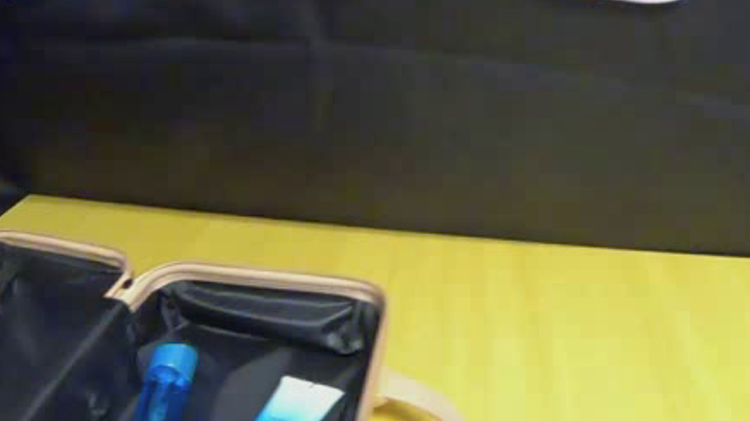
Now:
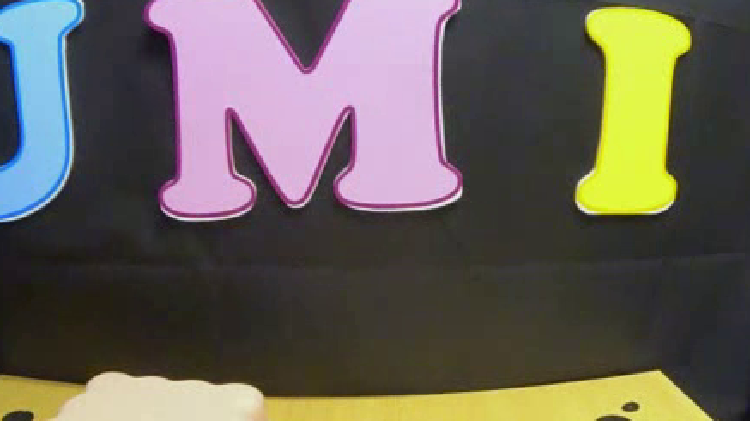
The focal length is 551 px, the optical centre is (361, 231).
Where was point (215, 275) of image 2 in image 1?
[330, 56]
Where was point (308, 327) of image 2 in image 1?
[449, 145]
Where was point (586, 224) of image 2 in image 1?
out of view
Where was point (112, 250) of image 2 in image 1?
[182, 23]
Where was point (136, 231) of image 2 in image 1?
out of view
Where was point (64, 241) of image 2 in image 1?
[113, 15]
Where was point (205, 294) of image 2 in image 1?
[312, 90]
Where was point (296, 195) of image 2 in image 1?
out of view
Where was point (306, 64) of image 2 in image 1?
out of view
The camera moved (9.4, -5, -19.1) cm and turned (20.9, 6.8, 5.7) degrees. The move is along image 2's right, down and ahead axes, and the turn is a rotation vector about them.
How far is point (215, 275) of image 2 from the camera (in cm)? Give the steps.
Same point in image 1: (330, 56)
Lens distortion: too large to triangulate
Estimated depth ≈ 68.1 cm
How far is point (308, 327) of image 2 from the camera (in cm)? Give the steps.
Same point in image 1: (449, 145)
Lens distortion: too large to triangulate
Estimated depth ≈ 72.8 cm
